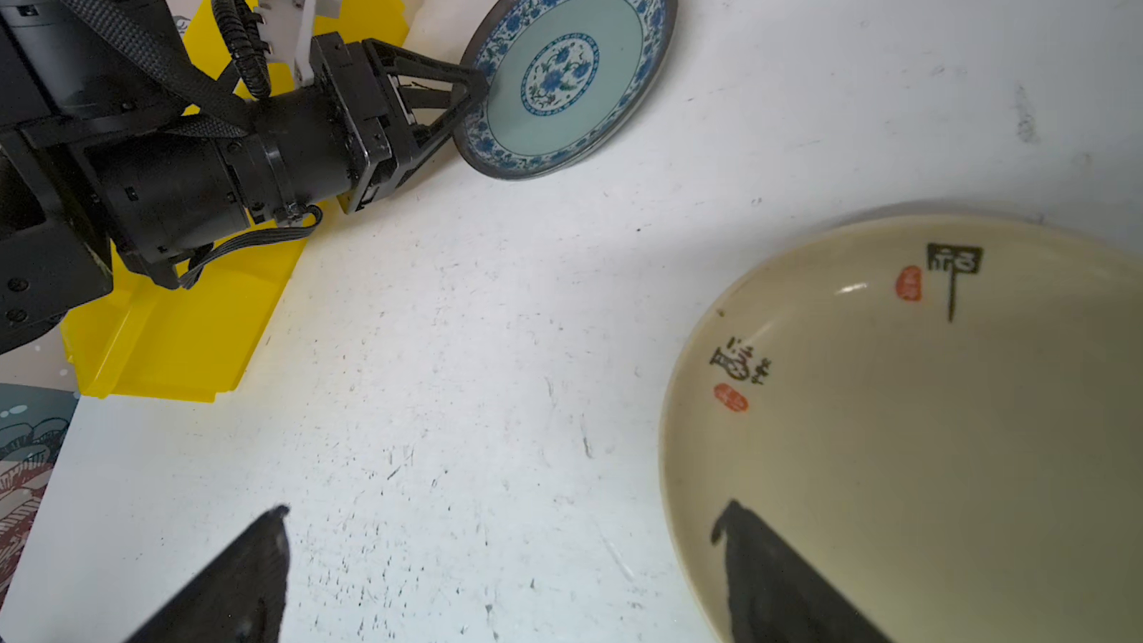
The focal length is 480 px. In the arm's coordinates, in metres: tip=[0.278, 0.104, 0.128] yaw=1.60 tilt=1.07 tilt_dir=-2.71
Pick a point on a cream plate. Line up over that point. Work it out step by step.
Cream plate: pixel (937, 432)
Where the gripper would land: (678, 533)
Error right in the image ≈ 0.080 m
Error up in the image ≈ 0.028 m
Image right, in the arm's axes = (cos(yaw), sin(yaw)) = (cos(1.60), sin(1.60)) = (-0.029, 1.000)
Image up, in the arm's axes = (-sin(yaw), cos(yaw)) = (-1.000, -0.029)
Move = error right · image right + error up · image up = 0.080 · (-0.029, 1.000) + 0.028 · (-1.000, -0.029) = (-0.030, 0.079) m
Goal = tip + move = (0.278, 0.104) + (-0.030, 0.079) = (0.248, 0.183) m
Length of the move = √((-0.030)² + 0.079²) = 0.085 m
Lined up to begin with (within 0.02 m)? 0.085 ≥ 0.02, so no
